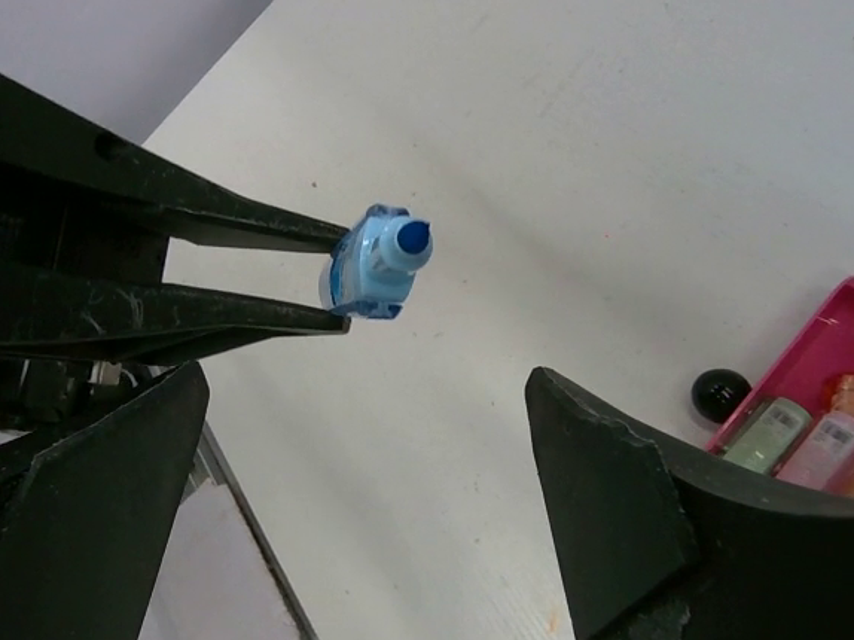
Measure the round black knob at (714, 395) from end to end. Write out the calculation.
True size: about 2.9 cm
Endpoints: (699, 414), (734, 371)
Size in the image = sqrt((734 - 699)^2 + (414 - 371)^2) = 55 px
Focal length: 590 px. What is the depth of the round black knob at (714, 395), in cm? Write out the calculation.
Distance = focal length * true size / size in the image = 590 * 2.9 / 55 = 31.1 cm
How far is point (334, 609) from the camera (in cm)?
40.1
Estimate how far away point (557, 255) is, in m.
0.410
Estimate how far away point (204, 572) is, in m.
0.459
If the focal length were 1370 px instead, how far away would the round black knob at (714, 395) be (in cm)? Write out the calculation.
Distance = focal length * true size / size in the image = 1370 * 2.9 / 55 = 72.2 cm
